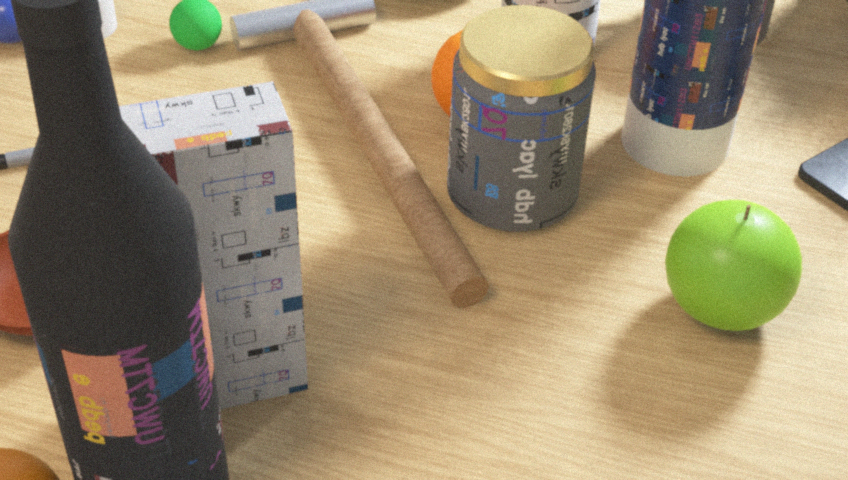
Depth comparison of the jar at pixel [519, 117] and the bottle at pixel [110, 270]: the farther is the jar.
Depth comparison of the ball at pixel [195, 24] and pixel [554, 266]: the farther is the ball at pixel [195, 24].
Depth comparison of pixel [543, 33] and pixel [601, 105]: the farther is pixel [601, 105].
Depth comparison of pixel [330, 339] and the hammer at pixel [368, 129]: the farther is the hammer at pixel [368, 129].
